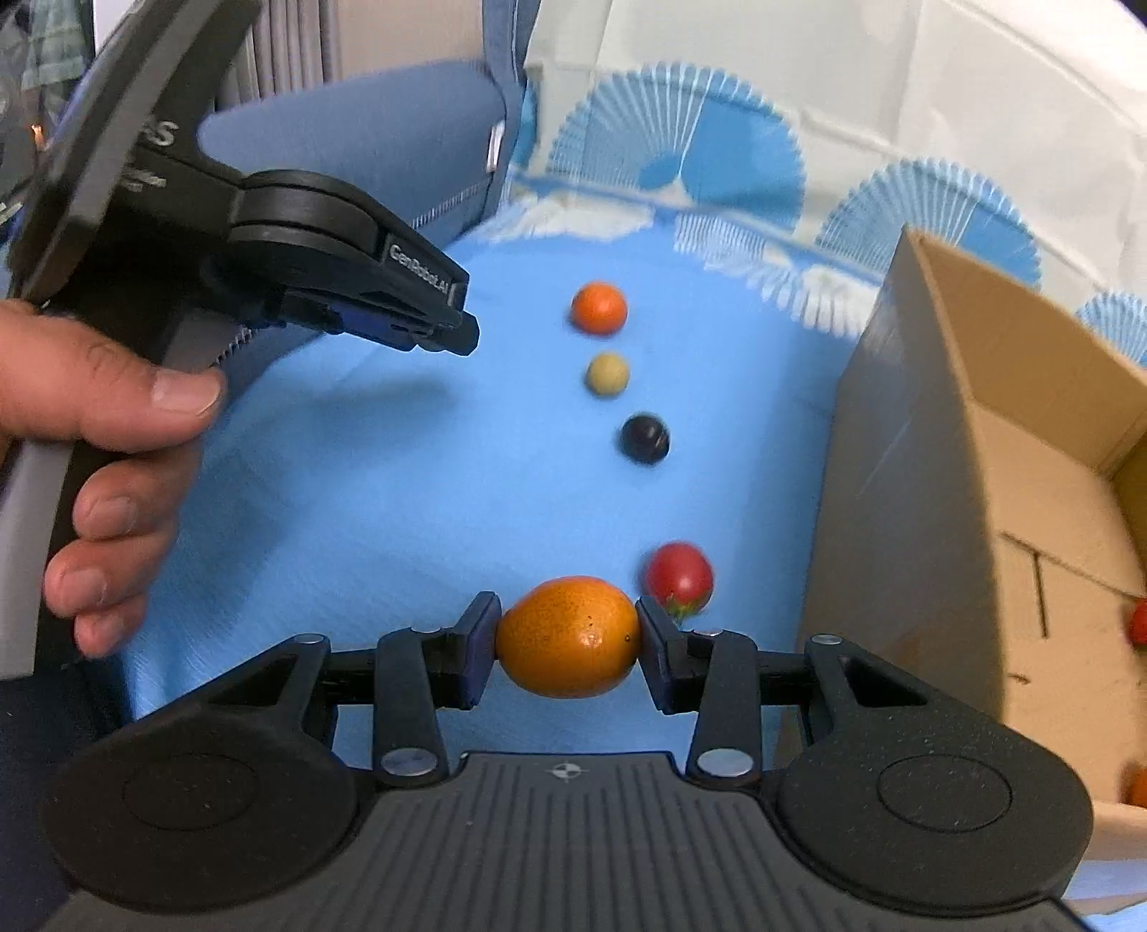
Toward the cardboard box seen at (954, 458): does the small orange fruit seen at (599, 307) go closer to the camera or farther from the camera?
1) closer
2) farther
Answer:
1)
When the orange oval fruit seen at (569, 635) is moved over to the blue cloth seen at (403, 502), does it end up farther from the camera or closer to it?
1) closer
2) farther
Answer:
2)
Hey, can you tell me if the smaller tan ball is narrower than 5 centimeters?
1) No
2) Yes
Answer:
2)
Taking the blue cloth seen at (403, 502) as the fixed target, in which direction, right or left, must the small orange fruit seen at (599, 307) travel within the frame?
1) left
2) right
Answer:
1)
